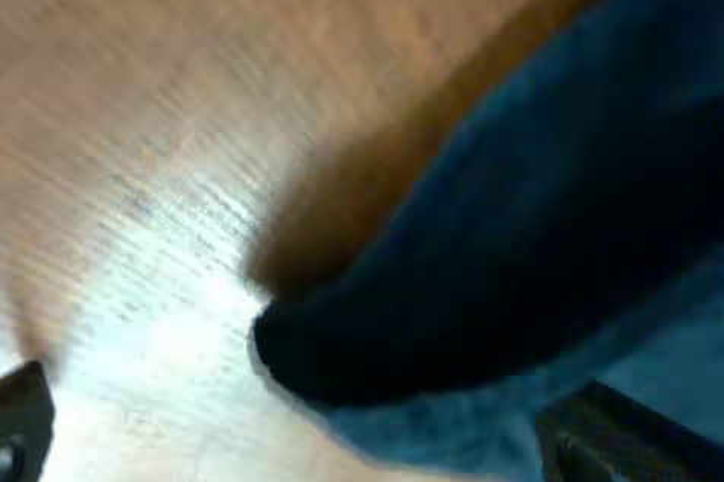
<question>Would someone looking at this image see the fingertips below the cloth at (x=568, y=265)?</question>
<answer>Yes.</answer>
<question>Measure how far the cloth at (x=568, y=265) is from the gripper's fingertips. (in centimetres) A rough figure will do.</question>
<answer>6 centimetres.</answer>
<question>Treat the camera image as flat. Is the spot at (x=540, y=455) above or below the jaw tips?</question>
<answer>Below.</answer>
